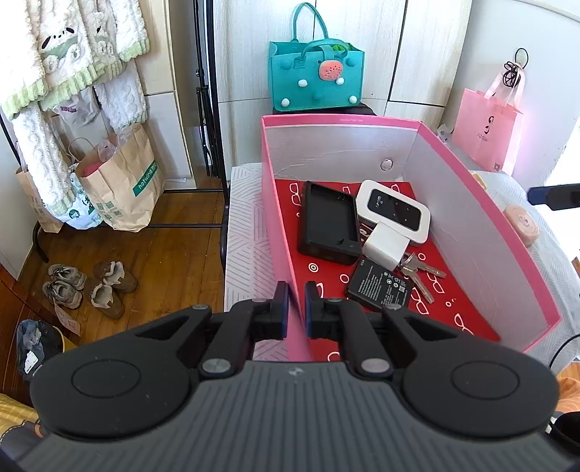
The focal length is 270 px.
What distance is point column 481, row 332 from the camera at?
20.8cm
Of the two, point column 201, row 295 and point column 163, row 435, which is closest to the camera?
Point column 163, row 435
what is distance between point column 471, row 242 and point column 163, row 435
30.0cm
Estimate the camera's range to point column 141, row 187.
88.8cm
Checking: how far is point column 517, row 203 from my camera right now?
40.2cm
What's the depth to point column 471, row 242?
24.6cm
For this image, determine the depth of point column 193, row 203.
124.7cm
